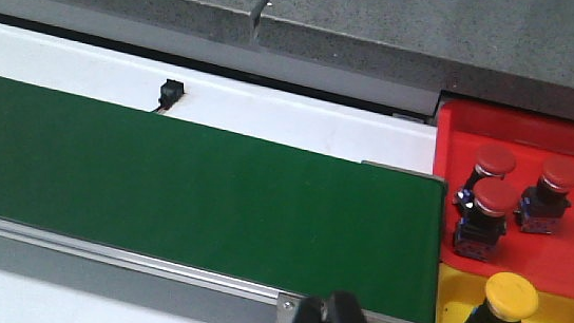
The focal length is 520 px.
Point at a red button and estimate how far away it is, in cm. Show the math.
Location: (494, 157)
Endpoints: (476, 159), (515, 159)
Size in pixels = 515 − 476 = 39 px
Actual size ≈ 3.5 cm
Depth = focal length × actual size / size in pixels = 520 × 3.5 / 39 = 46.7 cm
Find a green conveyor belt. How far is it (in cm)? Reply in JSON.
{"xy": [161, 187], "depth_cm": 41.3}
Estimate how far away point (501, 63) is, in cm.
55.9
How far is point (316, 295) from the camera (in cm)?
36.2
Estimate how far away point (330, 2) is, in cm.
61.0
